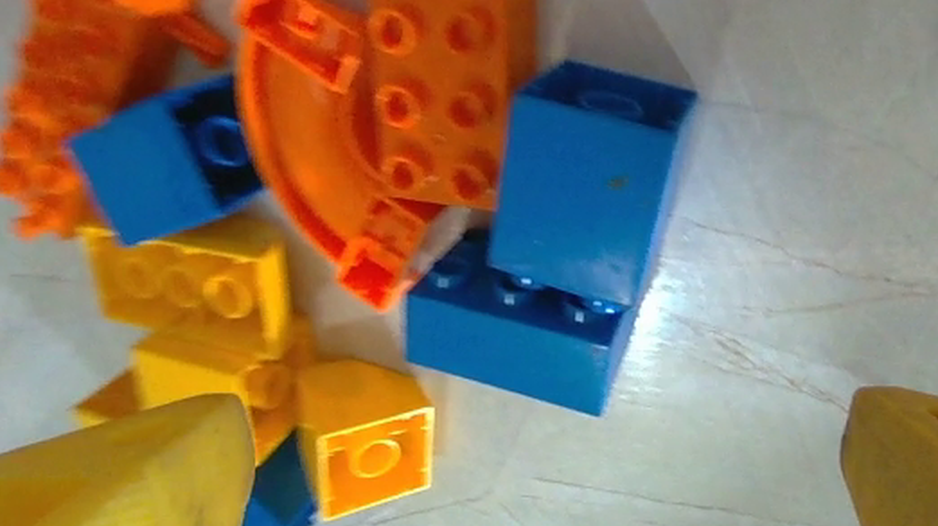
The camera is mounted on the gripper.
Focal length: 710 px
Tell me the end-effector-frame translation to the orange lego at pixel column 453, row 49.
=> left by 1.8cm, up by 3.0cm, forward by 7.1cm
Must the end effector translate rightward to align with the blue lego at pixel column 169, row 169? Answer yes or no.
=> no
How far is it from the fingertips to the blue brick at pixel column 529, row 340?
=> approximately 5.9cm
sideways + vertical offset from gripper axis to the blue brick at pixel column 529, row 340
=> left by 0.3cm, down by 2.8cm
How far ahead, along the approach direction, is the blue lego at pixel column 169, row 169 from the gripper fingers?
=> approximately 8.3cm
